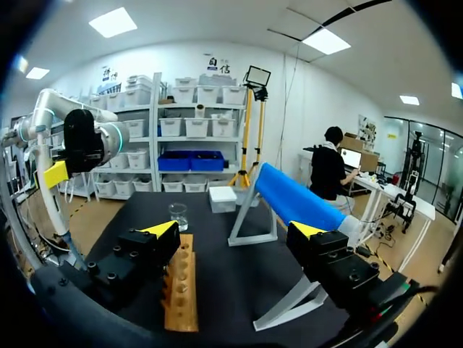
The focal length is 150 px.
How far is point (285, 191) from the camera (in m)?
0.261
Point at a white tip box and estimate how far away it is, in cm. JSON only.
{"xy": [222, 197], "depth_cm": 62.6}
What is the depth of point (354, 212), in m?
1.881
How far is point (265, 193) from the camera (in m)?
0.323
